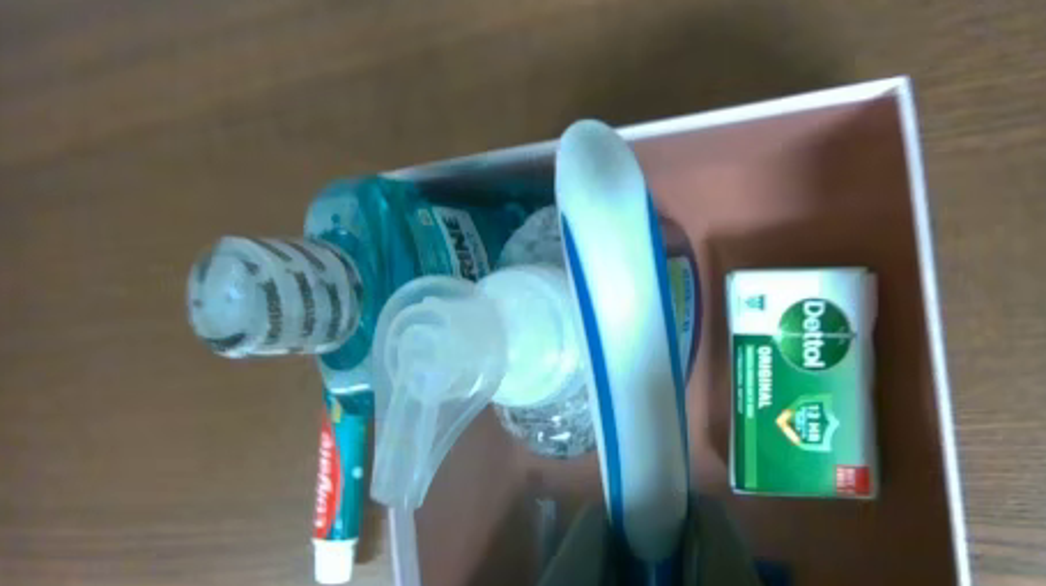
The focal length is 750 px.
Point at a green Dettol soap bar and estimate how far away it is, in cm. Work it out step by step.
Pixel: (801, 309)
Edges: (800, 269), (803, 494)
Span in pixels = √((803 − 800)² + (494 − 269)²) = 225 px
Physical span ≈ 8.5 cm
Depth = focal length × physical span / span in pixels = 750 × 8.5 / 225 = 28.3 cm
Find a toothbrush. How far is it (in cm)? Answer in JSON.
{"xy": [612, 224], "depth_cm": 7.8}
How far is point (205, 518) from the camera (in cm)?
42.8
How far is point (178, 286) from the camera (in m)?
0.439
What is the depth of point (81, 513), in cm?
46.4
